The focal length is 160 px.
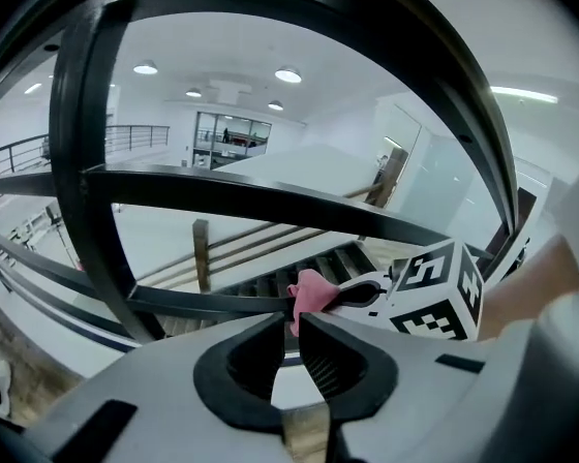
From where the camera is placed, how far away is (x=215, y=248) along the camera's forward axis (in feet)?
6.302

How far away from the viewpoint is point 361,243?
2.059 m

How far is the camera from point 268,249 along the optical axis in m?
2.028

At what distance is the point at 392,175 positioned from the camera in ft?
5.393

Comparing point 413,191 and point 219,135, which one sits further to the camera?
point 219,135

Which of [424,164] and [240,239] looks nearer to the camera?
[240,239]

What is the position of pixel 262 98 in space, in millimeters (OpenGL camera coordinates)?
(-1141, 5369, -5228)

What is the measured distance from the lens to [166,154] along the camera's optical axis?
19.206 ft

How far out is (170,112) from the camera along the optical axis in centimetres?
515.3

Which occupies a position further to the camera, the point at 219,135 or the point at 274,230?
the point at 219,135

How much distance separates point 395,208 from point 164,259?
4.732 meters

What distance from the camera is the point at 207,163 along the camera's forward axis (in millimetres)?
7135

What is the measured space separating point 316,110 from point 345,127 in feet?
6.074

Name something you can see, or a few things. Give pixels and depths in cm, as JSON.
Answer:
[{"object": "pink cloth", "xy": [311, 291], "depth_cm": 24.0}]

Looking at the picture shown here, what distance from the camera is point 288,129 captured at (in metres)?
6.664

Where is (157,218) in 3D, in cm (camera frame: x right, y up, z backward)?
(-160.6, 16.7, -160.1)

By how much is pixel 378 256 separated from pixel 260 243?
1.571m

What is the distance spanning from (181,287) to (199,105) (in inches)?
293.66
